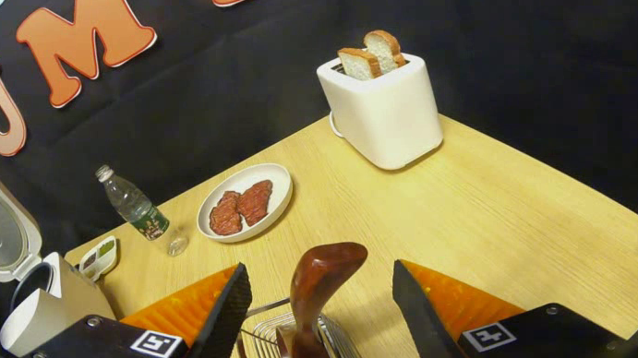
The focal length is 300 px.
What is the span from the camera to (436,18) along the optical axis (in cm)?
65.2

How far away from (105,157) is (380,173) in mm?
689

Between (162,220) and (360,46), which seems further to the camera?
(360,46)

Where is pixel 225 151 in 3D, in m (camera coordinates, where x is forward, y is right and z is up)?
(0.746, -0.243, 0.076)

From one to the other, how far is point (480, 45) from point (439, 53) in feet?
0.407

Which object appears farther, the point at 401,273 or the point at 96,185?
the point at 96,185

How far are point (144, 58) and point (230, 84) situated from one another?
22.7 cm

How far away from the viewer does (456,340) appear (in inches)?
3.07

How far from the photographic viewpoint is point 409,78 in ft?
1.159

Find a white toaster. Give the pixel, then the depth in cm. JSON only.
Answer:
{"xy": [382, 109], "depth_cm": 37.2}

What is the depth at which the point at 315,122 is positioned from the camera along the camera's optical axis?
0.731 m

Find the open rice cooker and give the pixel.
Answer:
(35, 302)

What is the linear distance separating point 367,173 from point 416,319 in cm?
37.6

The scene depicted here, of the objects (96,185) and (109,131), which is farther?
(96,185)

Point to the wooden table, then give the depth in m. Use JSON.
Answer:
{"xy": [506, 214], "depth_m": 0.297}

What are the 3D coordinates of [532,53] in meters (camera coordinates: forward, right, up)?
(0.514, 0.519, 0.317)

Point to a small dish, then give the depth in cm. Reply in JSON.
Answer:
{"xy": [101, 257], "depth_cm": 55.8}

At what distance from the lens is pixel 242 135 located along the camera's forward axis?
2.402 feet

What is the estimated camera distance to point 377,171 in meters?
0.470

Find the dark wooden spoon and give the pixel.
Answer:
(317, 302)

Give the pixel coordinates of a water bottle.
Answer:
[132, 205]

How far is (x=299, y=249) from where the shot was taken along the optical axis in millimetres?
397

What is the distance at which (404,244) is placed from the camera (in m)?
0.335
